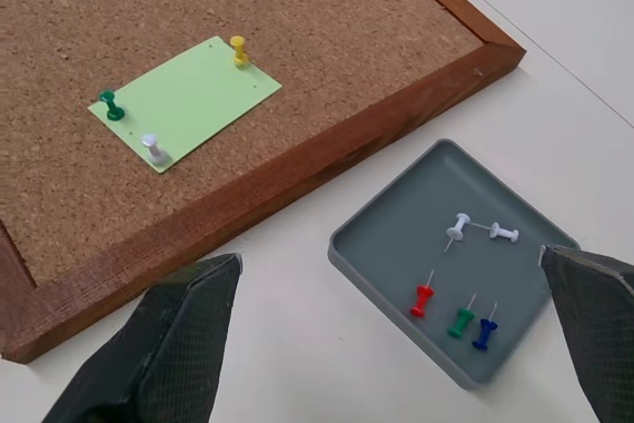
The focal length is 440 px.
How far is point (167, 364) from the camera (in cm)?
6.4
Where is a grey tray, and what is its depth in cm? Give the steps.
Pixel: (455, 286)
Endpoints: (385, 188), (530, 326)
Size in pixels = √((530 - 385)² + (326 - 188)²) = 200 px
Real size ≈ 9.1 cm
Distance from the camera = focal length × real size / size in pixels = 440 × 9.1 / 200 = 20.0 cm
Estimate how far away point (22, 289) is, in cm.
16.1
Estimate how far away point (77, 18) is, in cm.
22.5
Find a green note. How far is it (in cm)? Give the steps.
Pixel: (187, 99)
Endpoints: (124, 141), (235, 61)
Size in pixels = √((235 - 124)² + (141 - 61)²) = 137 px
Real size ≈ 7.0 cm
Distance from the camera = focal length × real size / size in pixels = 440 × 7.0 / 137 = 22.5 cm
